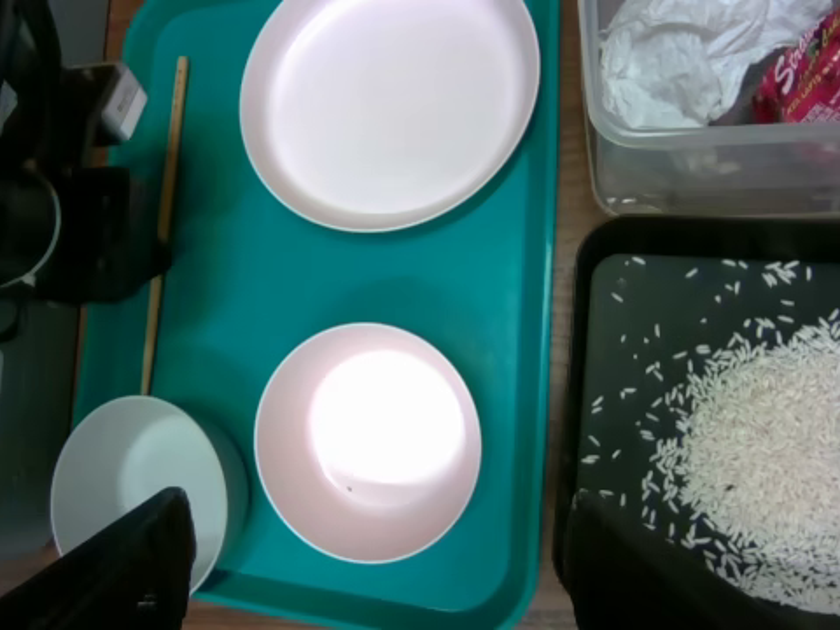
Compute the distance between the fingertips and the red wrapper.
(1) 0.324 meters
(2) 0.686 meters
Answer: 1
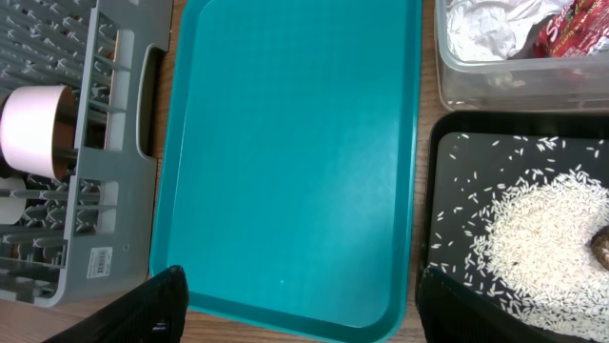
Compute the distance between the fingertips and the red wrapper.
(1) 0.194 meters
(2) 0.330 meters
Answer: 2
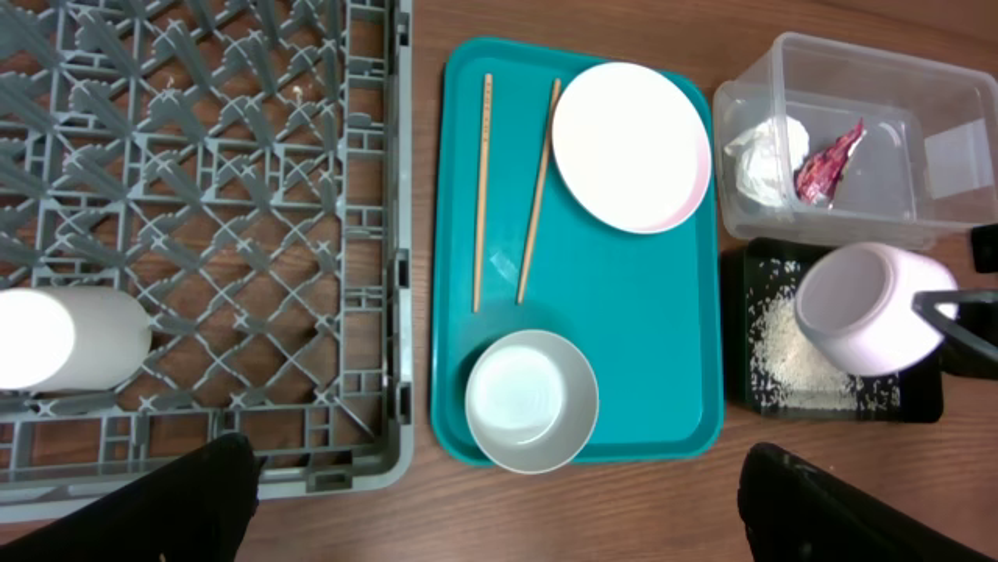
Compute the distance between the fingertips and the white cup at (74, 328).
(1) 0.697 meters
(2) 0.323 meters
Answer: 2
